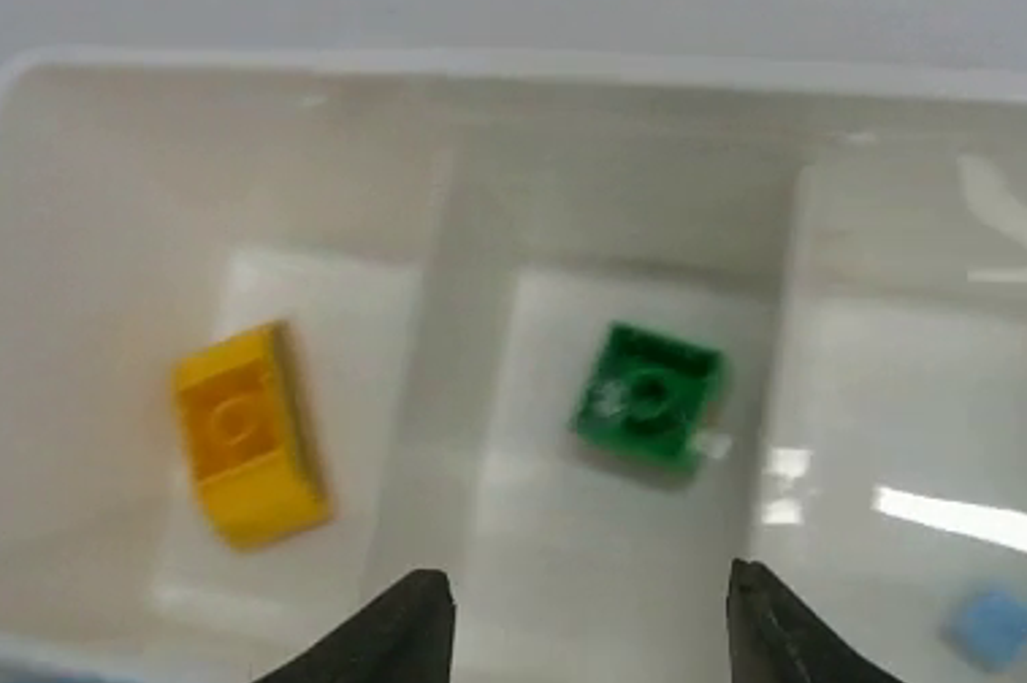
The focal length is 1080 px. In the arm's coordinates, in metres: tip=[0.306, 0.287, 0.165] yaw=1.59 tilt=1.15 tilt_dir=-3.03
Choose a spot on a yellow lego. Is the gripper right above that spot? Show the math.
Yellow lego: at (261, 486)
Spot straight below the gripper: (717, 663)
Offset right in the image ≈ -0.122 m
Offset up in the image ≈ 0.050 m
Image right, in the arm's axes = (cos(yaw), sin(yaw)) = (cos(1.59), sin(1.59)) = (-0.019, 1.000)
Image up, in the arm's axes = (-sin(yaw), cos(yaw)) = (-1.000, -0.019)
Move = offset right × image right + offset up × image up = -0.122 × (-0.019, 1.000) + 0.050 × (-1.000, -0.019) = (-0.048, -0.123) m
Target = tip + move = (0.306, 0.287) + (-0.048, -0.123) = (0.258, 0.164) m
Distance to move = √((-0.048)² + (-0.123)²) = 0.132 m
Lined up (within 0.02 m)? 0.132 ≥ 0.02, so no
